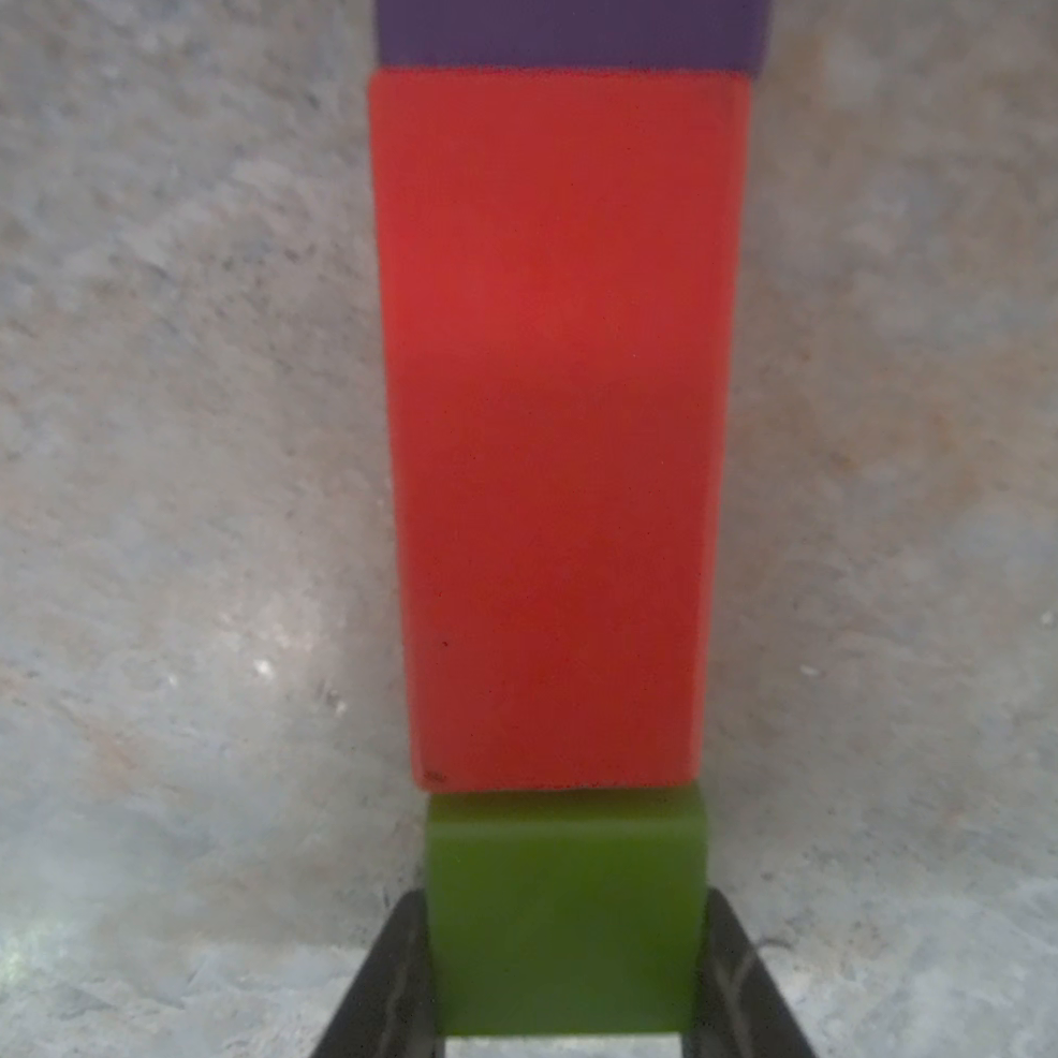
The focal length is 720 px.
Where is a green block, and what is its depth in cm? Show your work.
Pixel: (562, 879)
Edges: (429, 916), (703, 908)
Span in pixels = sqrt((703 - 429)**2 + (916 - 908)**2) = 274 px
True span ~ 2.9 cm
Depth = focal length * true span / span in pixels = 720 * 2.9 / 274 = 7.6 cm
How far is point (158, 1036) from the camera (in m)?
0.10
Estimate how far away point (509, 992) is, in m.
0.08
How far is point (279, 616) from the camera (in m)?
0.09
